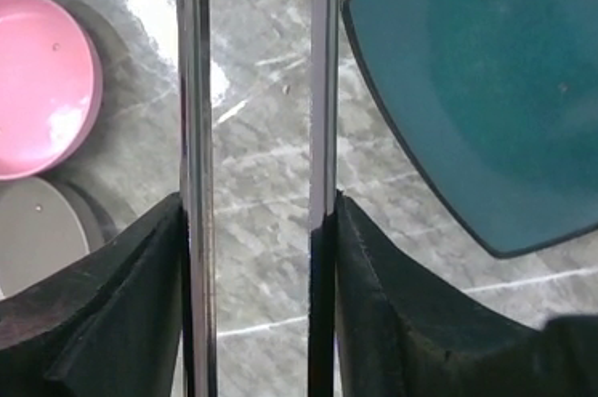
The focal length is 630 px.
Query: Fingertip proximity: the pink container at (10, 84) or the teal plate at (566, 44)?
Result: The teal plate
